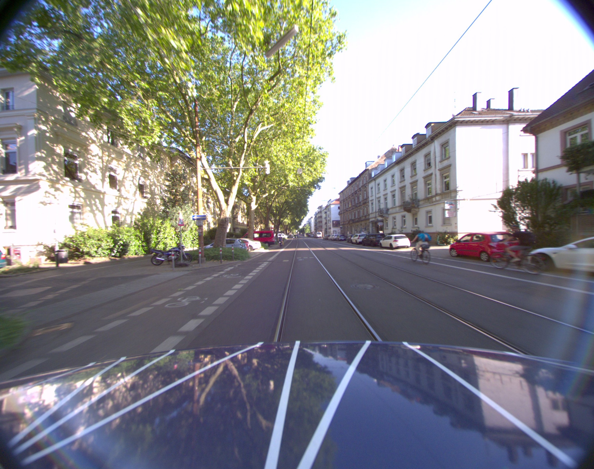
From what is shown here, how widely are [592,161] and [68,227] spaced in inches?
1215

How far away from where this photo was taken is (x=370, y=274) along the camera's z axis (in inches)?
328

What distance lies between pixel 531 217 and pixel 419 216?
564 inches

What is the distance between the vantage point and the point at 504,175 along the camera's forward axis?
66.6 ft

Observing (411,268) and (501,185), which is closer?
(411,268)

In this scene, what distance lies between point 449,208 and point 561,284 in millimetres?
16000

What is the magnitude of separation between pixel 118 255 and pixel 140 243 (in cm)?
215

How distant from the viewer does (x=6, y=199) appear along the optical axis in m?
13.4

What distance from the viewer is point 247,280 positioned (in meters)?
7.87

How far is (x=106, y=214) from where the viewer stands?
17.7m

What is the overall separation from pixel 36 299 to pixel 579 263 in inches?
692

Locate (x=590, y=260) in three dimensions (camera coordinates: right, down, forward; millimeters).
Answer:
(9529, 753, 6798)

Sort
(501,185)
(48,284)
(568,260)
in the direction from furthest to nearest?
(501,185) → (48,284) → (568,260)

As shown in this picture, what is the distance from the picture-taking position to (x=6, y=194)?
13287 millimetres

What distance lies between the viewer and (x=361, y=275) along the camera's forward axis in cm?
820

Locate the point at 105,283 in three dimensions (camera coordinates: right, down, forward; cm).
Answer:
(-770, 185, 833)

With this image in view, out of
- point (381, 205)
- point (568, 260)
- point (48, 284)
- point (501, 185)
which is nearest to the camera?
point (568, 260)

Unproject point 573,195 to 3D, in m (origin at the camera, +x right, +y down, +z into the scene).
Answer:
(14.30, -2.12, 10.82)

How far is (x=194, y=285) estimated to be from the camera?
24.8ft

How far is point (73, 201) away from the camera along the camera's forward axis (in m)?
15.1

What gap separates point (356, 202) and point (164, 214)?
4383 centimetres

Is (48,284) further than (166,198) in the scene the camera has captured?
No

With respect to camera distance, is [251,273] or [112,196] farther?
[112,196]
